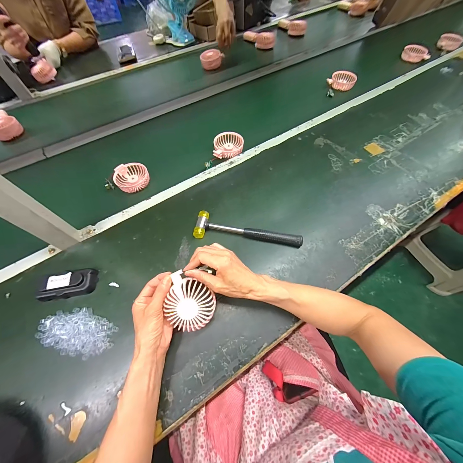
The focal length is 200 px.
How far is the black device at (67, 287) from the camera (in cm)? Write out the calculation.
Opposite edges: (38, 291), (98, 279)
True span ≈ 12.2 cm
Span in pixels = sqrt((98 - 38)^2 + (291 - 279)^2) = 61 px
Distance = focal length * true span / span in pixels = 200 * 12.2 / 61 = 40.0 cm
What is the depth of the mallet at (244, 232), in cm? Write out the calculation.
Opposite edges: (194, 228), (303, 239)
True span ≈ 25.2 cm
Span in pixels = sqrt((303 - 194)^2 + (239 - 228)^2) = 110 px
Distance = focal length * true span / span in pixels = 200 * 25.2 / 110 = 45.8 cm
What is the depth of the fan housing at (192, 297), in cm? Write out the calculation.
Opposite edges: (182, 270), (182, 331)
True span ≈ 10.5 cm
Span in pixels = 331 - 270 = 61 px
Distance = focal length * true span / span in pixels = 200 * 10.5 / 61 = 34.4 cm
